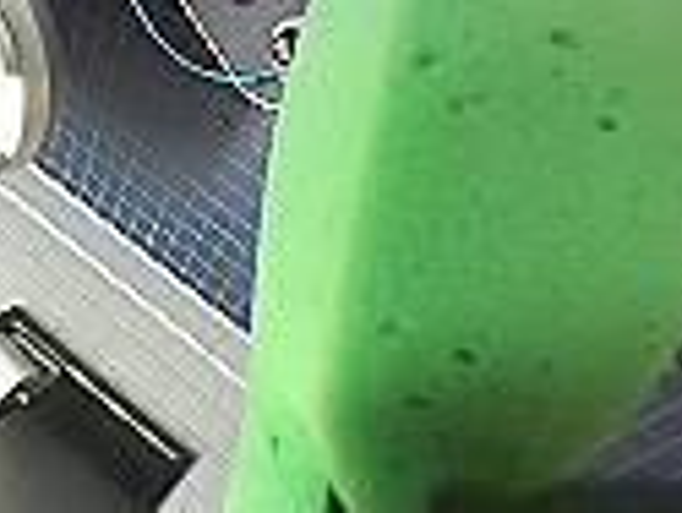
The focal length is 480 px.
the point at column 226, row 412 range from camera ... 93.7 cm
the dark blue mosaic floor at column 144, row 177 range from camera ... 100.9 cm
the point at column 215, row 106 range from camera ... 88.7 cm
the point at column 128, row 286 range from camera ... 102.3 cm
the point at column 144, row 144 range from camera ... 97.5 cm
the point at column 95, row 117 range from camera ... 99.3 cm
